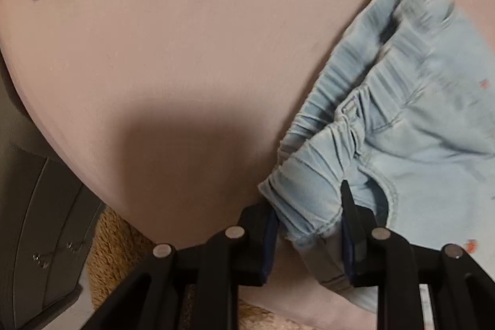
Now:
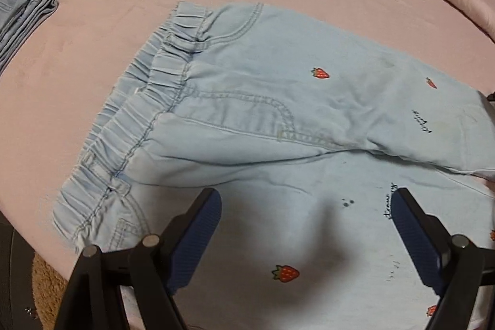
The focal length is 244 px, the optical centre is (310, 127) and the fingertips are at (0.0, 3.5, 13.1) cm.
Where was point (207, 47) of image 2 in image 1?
[427, 29]
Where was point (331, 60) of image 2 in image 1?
[491, 75]
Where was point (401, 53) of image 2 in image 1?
out of view
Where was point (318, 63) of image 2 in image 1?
[486, 75]
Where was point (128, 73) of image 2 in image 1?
[363, 22]
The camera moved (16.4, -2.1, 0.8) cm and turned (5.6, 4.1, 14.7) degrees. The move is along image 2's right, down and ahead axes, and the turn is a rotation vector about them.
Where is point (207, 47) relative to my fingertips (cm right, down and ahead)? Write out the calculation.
Same point in image 1: (427, 29)
Lens distortion: too large to triangulate
Estimated depth ≈ 19.1 cm
Right of the camera ≈ -9.0 cm
Down from the camera ≈ -7.0 cm
Offset = (right, down, depth) - fingertips = (-9.0, -7.0, 19.1) - (0.0, 3.5, 13.1) = (-9.0, -10.5, 6.0) cm
Between the fingers? no
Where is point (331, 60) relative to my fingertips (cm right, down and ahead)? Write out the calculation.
Same point in image 1: (491, 75)
Lens distortion: too large to triangulate
Estimated depth ≈ 24.8 cm
Right of the camera ≈ 2.3 cm
Down from the camera ≈ -7.0 cm
Offset = (right, down, depth) - fingertips = (2.3, -7.0, 24.8) - (0.0, 3.5, 13.1) = (2.3, -10.5, 11.7) cm
Between the fingers? no
